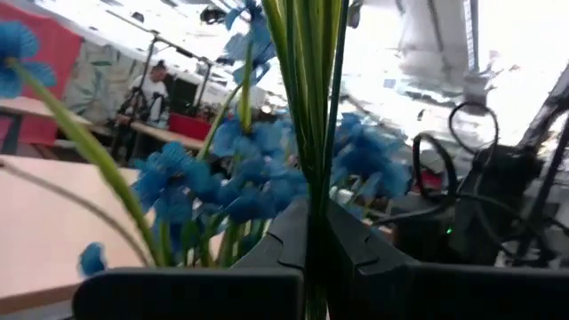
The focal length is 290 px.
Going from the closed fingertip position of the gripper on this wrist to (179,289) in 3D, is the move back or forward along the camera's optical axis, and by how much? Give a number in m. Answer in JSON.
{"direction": "back", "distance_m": 0.075}

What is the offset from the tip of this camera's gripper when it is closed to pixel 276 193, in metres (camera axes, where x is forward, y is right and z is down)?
(0.026, -0.015, -0.004)

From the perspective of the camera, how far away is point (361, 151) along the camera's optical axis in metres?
0.13

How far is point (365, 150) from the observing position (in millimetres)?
127

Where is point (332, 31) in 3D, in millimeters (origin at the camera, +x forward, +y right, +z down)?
(90, 15, -41)

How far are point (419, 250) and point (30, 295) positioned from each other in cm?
50.4

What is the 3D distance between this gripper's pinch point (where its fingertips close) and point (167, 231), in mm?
74

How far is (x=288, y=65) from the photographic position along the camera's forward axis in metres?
0.09

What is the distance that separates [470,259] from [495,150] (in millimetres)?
178

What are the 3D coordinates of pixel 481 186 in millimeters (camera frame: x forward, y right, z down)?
(396, 270, 33)

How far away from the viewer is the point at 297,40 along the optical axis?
0.09 m

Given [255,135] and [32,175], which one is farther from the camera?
[32,175]

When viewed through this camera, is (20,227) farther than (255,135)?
Yes

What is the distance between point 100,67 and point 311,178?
4411 millimetres

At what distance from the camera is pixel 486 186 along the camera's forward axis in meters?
0.40

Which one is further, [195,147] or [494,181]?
[195,147]

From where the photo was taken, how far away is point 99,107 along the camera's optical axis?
360.3 centimetres

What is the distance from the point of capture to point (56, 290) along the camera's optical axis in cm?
41.2

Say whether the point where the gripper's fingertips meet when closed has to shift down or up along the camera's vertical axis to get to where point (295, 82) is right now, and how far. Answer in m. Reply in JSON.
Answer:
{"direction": "up", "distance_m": 0.045}

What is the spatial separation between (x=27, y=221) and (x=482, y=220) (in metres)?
0.77

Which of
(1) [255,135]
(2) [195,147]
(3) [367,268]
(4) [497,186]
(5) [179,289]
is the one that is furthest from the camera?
(2) [195,147]

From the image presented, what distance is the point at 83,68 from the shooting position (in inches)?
140.38

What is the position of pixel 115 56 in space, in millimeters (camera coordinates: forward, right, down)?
(3664, -2200, -1359)

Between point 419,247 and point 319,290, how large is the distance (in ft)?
0.81

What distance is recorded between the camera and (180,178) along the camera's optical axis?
0.448 feet

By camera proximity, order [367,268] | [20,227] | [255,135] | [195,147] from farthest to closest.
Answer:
[195,147] → [20,227] → [255,135] → [367,268]

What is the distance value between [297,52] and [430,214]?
274mm
